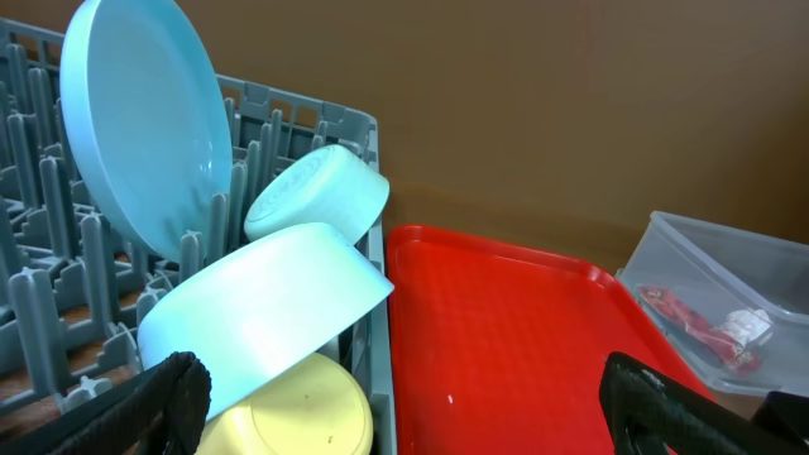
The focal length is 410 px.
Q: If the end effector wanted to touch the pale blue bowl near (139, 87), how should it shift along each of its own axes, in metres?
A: left by 0.174 m, up by 0.038 m, forward by 0.210 m
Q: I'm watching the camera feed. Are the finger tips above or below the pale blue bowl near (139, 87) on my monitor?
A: below
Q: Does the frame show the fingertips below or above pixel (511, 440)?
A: above
